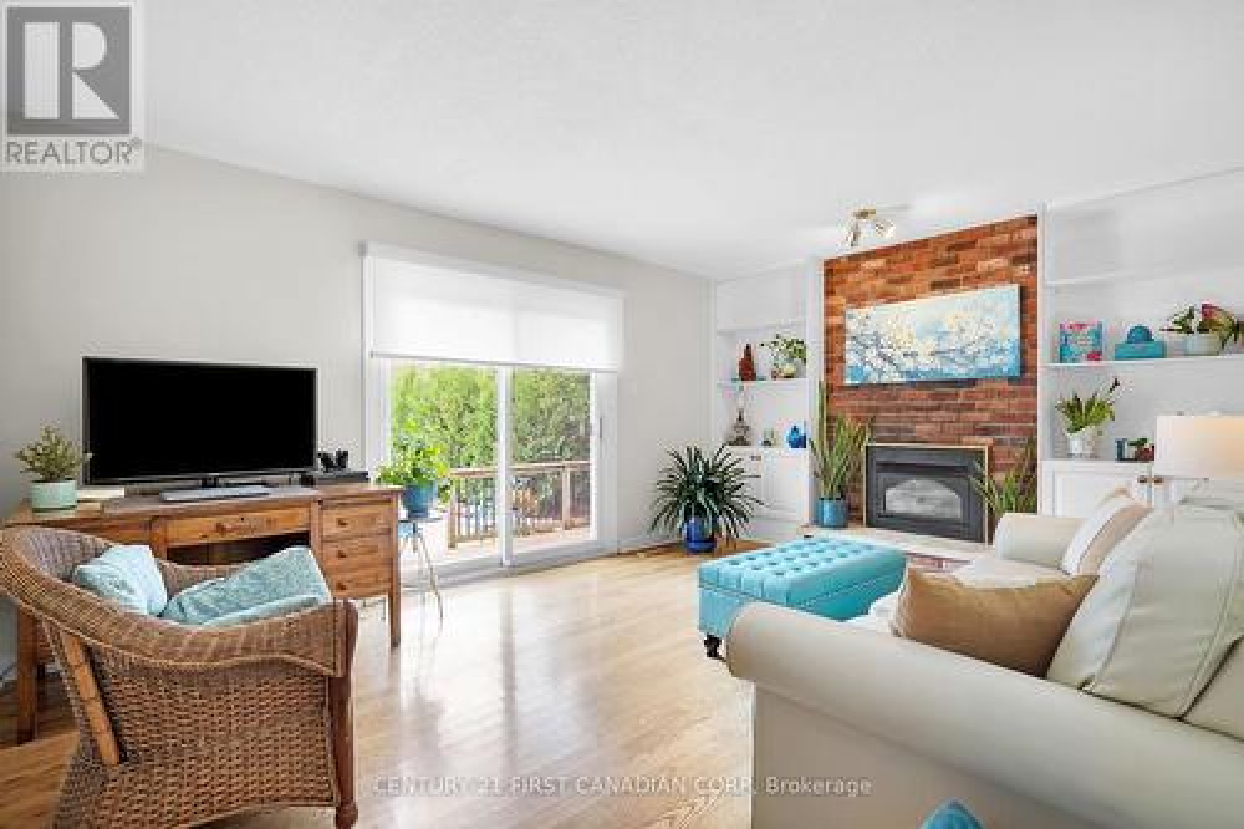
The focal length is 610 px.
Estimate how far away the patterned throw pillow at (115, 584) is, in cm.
174.0
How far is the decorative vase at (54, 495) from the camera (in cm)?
237.7
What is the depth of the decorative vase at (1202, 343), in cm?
344.9
